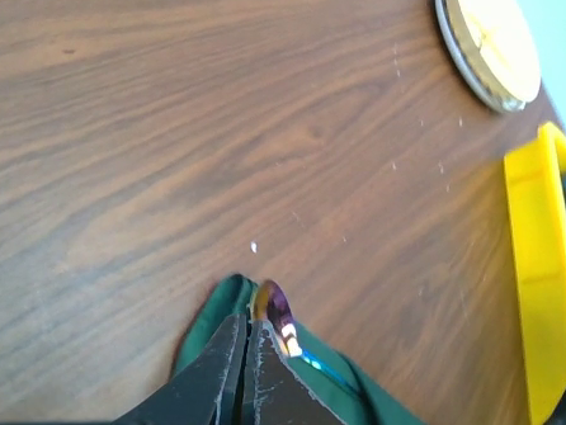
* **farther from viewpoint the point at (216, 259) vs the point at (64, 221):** The point at (216, 259).
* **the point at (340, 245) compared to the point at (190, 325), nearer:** The point at (190, 325).
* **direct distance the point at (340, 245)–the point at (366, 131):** 12.1 centimetres.
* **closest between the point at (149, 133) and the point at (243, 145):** The point at (149, 133).
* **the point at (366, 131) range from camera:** 44.1 centimetres.
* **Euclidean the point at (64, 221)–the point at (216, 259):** 8.9 centimetres.
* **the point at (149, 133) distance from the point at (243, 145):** 6.9 centimetres.
